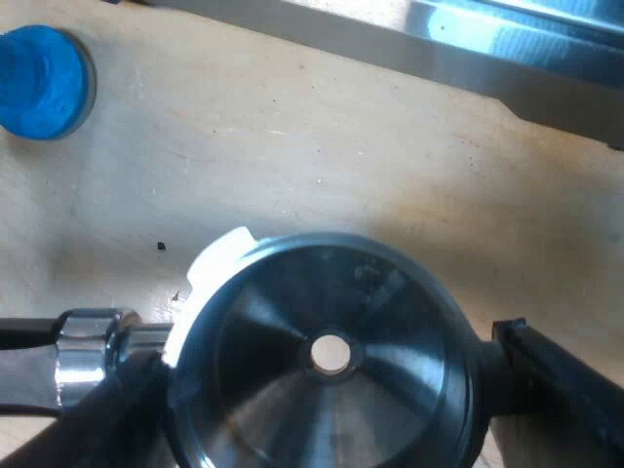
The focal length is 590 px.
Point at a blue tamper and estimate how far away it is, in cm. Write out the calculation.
Pixel: (38, 83)
Endpoints: (48, 26), (48, 139)
Size in the image = 139 − 26 = 113 px
Physical size ≈ 4.9 cm
Distance = focal length × physical size / size in the image = 590 × 4.9 / 113 = 25.6 cm
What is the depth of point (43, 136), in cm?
26.8
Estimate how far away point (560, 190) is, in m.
0.23
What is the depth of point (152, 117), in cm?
26.7
